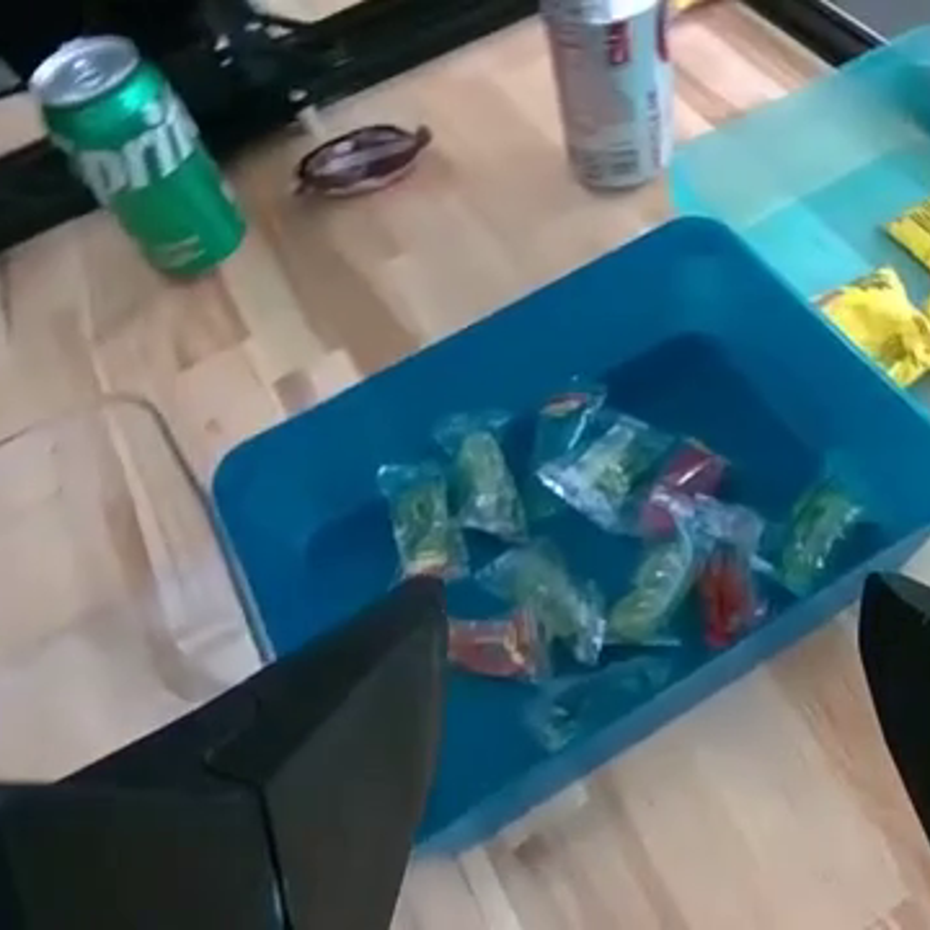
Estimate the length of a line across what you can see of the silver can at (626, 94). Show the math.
Actual size ≈ 6.3 cm
Opposite edges: (560, 97), (673, 92)
Size in the image = √((673 - 560)² + (97 - 92)²) = 113 px
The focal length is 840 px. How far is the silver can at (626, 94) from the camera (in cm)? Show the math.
Distance from the camera = focal length · actual size / size in the image = 840 · 6.3 / 113 = 46.8 cm
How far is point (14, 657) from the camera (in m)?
0.390
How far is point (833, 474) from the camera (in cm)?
37.8
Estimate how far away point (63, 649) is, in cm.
39.0
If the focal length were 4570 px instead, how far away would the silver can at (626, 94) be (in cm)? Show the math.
Distance from the camera = focal length · actual size / size in the image = 4570 · 6.3 / 113 = 254.8 cm
